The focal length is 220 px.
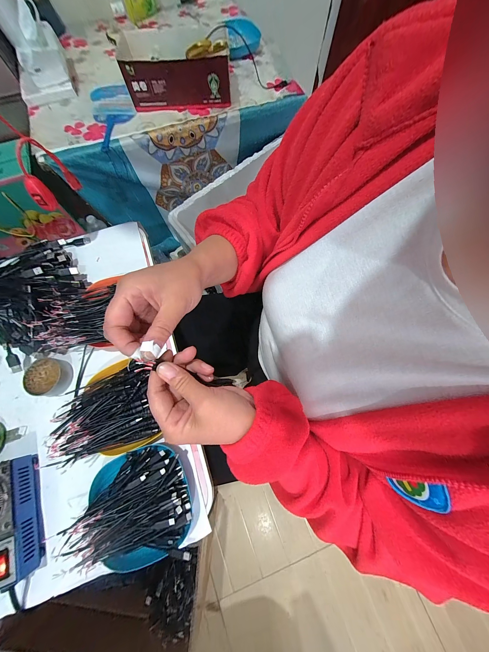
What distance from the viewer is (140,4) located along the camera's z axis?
0.673 meters

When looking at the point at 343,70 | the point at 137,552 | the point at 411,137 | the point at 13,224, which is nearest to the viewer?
the point at 411,137

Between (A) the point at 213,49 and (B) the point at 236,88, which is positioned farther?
(B) the point at 236,88

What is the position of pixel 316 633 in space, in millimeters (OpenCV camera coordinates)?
(210, 894, 642)

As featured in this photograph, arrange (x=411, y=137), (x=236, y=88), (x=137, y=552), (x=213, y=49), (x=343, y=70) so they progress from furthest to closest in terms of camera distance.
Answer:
(x=236, y=88)
(x=213, y=49)
(x=137, y=552)
(x=343, y=70)
(x=411, y=137)

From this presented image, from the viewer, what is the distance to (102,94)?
58.6 cm

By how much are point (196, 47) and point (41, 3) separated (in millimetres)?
547

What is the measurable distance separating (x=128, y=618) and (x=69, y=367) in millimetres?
679

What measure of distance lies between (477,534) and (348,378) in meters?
0.124

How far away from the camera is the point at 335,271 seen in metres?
0.217

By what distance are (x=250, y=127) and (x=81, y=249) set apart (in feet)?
1.888

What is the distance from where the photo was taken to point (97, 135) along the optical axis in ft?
1.794

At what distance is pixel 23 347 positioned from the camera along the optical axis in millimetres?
397

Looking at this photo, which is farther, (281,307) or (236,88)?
(236,88)

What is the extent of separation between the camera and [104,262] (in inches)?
18.42

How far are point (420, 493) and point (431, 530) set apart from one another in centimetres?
3.3

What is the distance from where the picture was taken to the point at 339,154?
0.193m

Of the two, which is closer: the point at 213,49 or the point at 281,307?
the point at 281,307

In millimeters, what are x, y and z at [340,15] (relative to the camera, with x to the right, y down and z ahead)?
(466, -1499, 1066)

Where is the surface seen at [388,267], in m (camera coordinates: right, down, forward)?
(0.117, -0.047, 0.178)

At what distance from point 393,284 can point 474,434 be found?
11.1 cm

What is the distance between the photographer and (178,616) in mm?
545

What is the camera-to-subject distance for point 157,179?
26.29 inches
